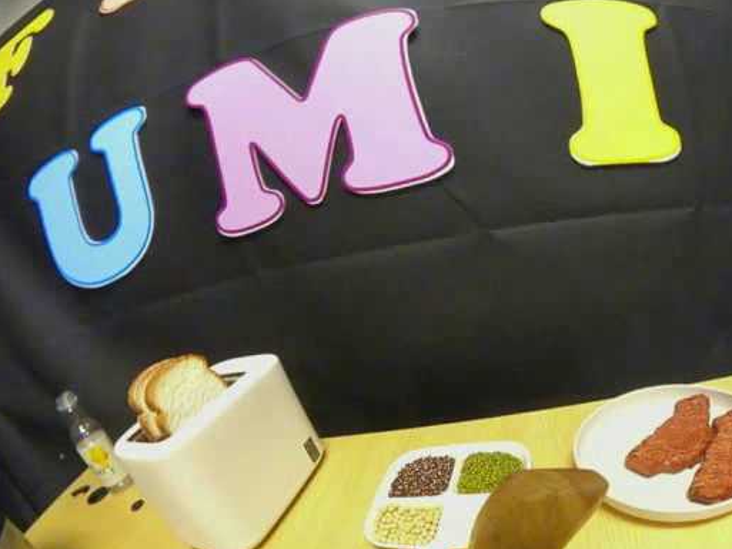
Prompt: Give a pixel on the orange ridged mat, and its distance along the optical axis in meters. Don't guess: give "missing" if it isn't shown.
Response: missing

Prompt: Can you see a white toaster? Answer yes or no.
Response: yes

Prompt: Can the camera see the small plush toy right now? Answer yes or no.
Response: no

